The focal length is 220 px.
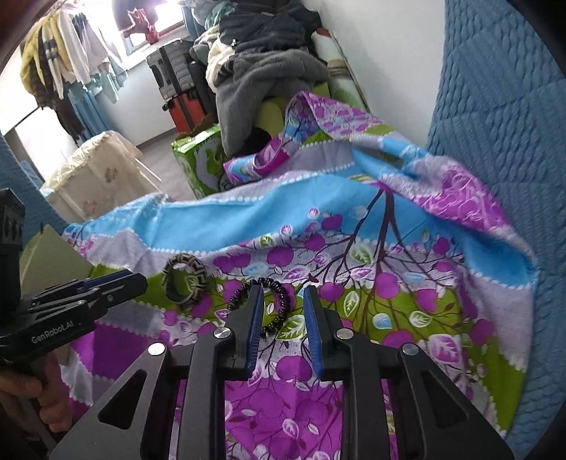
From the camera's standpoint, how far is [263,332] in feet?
0.52

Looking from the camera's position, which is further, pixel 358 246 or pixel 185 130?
pixel 185 130

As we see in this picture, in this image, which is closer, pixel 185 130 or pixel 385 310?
pixel 385 310

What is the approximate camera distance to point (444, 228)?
17.1 centimetres

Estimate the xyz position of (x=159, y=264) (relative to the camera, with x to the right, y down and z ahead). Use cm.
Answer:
(-13.9, 3.2, 21.9)

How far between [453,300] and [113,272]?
0.38 m

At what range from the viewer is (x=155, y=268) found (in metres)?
0.22

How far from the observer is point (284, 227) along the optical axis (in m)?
0.20

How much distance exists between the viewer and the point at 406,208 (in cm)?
18.0

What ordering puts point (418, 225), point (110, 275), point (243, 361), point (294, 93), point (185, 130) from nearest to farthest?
1. point (243, 361)
2. point (110, 275)
3. point (418, 225)
4. point (294, 93)
5. point (185, 130)

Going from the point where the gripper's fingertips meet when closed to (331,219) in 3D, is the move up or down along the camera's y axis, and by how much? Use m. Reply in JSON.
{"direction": "up", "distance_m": 0.051}

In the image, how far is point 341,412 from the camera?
111mm

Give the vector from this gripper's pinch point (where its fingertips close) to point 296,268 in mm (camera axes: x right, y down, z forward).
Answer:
(12, -8, 62)

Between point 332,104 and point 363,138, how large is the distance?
0.19 m

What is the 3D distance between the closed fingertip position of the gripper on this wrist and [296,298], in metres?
0.05

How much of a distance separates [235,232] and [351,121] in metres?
0.30

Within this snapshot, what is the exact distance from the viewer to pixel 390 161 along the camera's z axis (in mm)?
239

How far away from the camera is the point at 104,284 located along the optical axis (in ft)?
0.40

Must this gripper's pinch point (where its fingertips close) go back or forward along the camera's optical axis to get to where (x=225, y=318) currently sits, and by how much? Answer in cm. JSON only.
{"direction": "forward", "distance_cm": 4.3}

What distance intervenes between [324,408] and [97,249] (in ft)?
1.27

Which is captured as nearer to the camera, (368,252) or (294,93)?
(368,252)

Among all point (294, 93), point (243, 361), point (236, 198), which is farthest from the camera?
point (294, 93)

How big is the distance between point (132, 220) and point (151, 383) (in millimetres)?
284

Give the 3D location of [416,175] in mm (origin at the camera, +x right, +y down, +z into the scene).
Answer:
(147, -66, 196)

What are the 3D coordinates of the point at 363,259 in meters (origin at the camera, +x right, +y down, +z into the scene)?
(0.073, 0.021, 0.183)

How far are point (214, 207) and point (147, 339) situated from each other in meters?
0.17

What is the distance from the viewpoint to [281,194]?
0.23 metres
